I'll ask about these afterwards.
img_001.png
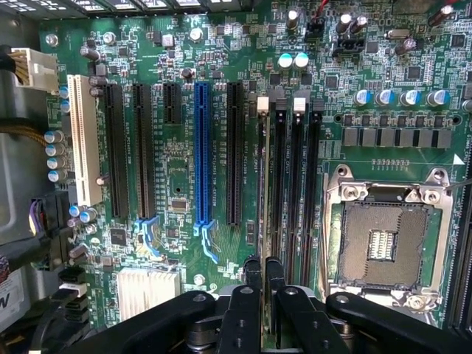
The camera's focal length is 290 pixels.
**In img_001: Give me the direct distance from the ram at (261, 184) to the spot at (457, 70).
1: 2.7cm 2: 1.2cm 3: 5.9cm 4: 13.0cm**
4: 13.0cm

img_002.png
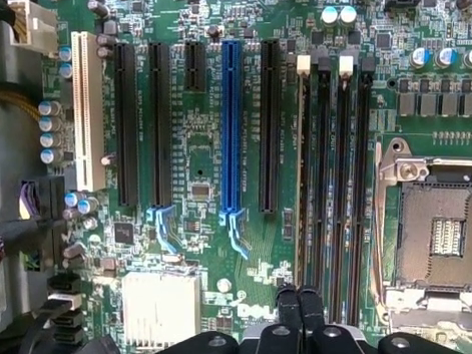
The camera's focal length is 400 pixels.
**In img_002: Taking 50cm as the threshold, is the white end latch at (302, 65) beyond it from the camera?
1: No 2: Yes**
1: No

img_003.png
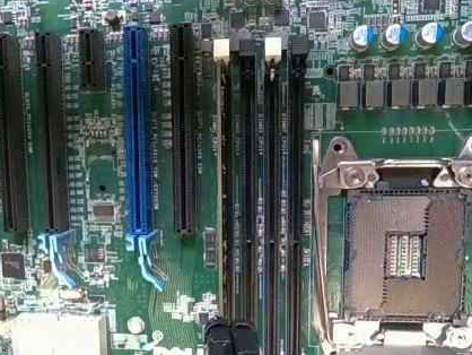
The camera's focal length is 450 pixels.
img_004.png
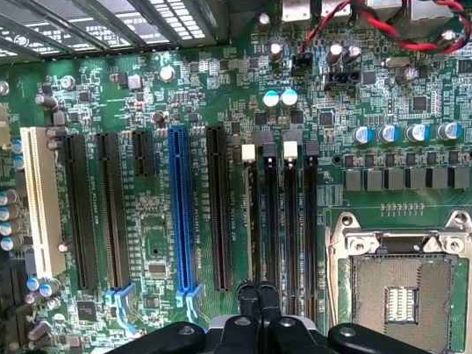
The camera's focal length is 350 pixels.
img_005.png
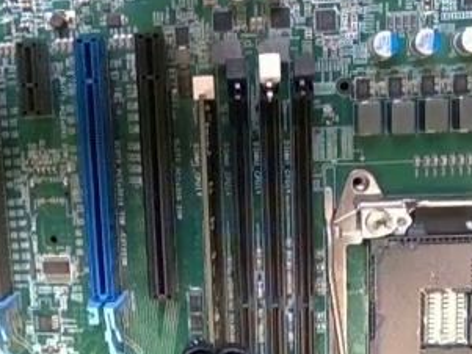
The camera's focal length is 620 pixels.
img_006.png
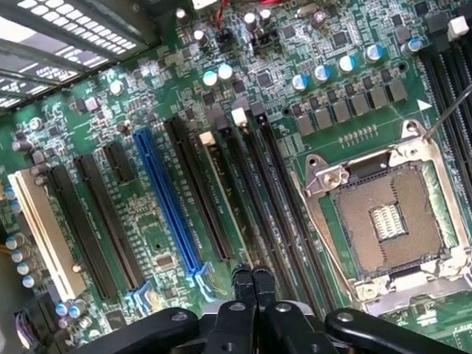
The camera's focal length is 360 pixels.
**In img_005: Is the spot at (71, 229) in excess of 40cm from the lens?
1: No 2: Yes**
1: No

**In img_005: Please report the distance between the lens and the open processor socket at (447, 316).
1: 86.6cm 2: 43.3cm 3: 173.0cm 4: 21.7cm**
4: 21.7cm

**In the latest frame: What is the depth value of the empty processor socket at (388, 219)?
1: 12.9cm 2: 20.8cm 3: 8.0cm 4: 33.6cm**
2: 20.8cm

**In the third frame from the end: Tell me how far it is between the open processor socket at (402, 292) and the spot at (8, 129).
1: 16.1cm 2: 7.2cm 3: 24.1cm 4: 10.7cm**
3: 24.1cm

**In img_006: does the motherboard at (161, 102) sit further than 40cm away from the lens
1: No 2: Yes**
1: No

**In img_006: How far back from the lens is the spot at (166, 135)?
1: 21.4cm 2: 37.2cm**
1: 21.4cm

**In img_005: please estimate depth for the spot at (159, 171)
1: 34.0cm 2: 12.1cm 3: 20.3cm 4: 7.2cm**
3: 20.3cm

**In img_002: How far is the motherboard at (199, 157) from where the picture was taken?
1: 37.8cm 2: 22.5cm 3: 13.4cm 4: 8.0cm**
2: 22.5cm

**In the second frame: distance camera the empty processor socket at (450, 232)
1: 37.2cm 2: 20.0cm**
2: 20.0cm

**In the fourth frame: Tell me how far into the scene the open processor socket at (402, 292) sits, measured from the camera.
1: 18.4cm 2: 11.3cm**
1: 18.4cm

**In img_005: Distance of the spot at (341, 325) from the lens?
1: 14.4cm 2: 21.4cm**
2: 21.4cm

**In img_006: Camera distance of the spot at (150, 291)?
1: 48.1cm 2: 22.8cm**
2: 22.8cm

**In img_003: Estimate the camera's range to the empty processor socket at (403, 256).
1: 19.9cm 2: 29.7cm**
1: 19.9cm

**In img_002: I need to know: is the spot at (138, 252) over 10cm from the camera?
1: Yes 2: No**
1: Yes

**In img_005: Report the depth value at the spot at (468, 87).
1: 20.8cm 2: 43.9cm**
1: 20.8cm

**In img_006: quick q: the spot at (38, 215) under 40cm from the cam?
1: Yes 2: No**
1: Yes

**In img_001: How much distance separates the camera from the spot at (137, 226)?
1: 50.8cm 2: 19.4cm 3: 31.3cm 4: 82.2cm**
2: 19.4cm

